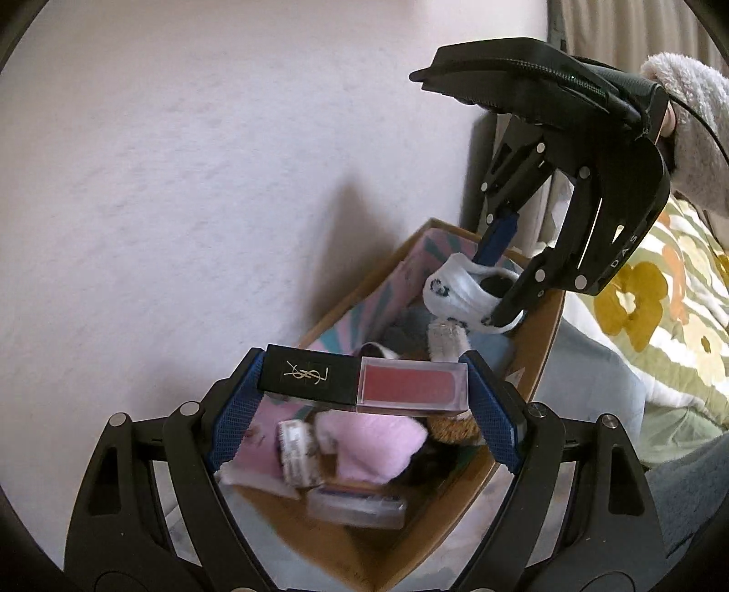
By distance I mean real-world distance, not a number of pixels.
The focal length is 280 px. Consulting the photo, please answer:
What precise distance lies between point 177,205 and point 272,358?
0.376 ft

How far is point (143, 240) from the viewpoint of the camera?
127mm

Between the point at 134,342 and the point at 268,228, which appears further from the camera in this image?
the point at 268,228

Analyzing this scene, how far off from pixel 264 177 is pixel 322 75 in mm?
98

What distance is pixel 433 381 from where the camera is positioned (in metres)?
0.099

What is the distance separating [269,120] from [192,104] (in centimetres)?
6.0

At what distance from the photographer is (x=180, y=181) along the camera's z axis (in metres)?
0.131

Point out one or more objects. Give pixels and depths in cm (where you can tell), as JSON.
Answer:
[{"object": "sock", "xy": [455, 291]}, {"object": "floral bedcover", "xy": [660, 310]}, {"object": "white wall", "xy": [182, 181], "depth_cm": 13.1}, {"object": "clear flat case", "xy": [356, 507]}, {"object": "lip gloss", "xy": [364, 382], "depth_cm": 10.0}, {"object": "small jar", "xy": [299, 450]}]

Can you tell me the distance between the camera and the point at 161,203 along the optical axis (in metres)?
0.126

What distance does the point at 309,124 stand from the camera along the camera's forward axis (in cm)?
18.8

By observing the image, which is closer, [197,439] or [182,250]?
[197,439]

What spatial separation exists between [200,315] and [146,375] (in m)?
0.066

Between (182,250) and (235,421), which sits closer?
(235,421)

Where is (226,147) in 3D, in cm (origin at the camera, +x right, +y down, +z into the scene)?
(-8.7, -9.5, 14.5)

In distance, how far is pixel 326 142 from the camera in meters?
0.212

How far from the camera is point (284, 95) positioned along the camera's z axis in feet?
0.510

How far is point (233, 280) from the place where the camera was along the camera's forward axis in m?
0.199

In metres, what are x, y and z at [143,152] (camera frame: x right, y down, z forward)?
(-0.120, -0.079, 0.102)
